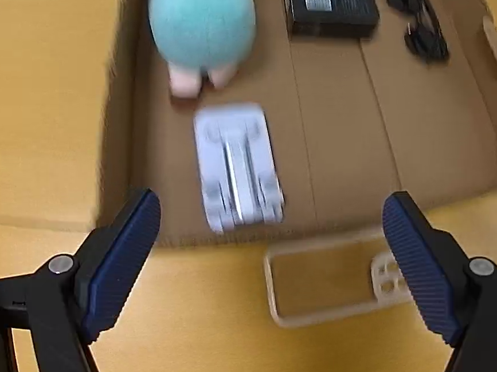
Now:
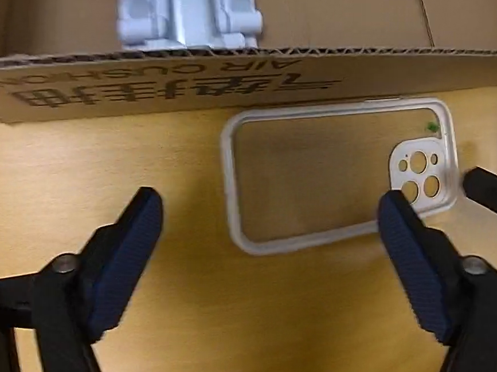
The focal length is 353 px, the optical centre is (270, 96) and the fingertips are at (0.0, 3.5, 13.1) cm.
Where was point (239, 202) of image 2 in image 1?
[275, 295]
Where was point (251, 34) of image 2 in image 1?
[278, 205]
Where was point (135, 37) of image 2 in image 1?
[213, 210]
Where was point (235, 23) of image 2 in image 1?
[268, 199]
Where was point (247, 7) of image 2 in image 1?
[274, 189]
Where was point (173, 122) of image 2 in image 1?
[231, 253]
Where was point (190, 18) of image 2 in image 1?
[243, 198]
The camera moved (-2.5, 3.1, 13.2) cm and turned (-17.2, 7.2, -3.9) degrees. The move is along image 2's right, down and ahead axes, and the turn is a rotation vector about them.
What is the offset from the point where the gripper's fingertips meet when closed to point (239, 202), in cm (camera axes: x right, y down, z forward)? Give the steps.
In image 1: (275, 295)
Lens distortion: too large to triangulate
Depth by eye ≈ 17.1 cm
Right of the camera ≈ -1.6 cm
Down from the camera ≈ 5.3 cm
From the fingertips = (right, down, depth) - fingertips = (-1.6, 5.3, 17.1) - (0.0, 3.5, 13.1) = (-1.6, 1.8, 4.0) cm
Would the fingertips close on that exact spot? no
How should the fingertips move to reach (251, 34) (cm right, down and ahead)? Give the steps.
In image 1: (278, 205)
Lens distortion: too large to triangulate
Depth by eye ≈ 16.5 cm
Right of the camera = (x - centre x) · depth / focal length = (251 - 270) · 16.5 / 353 = -0.9 cm
Down from the camera = (y - centre y) · depth / focal length = (34 - 96) · 16.5 / 353 = -2.9 cm
From the fingertips = (right, down, depth) - fingertips = (-0.9, -2.9, 16.5) - (0.0, 3.5, 13.1) = (-0.9, -6.4, 3.4) cm
Would the fingertips close on that exact spot? no
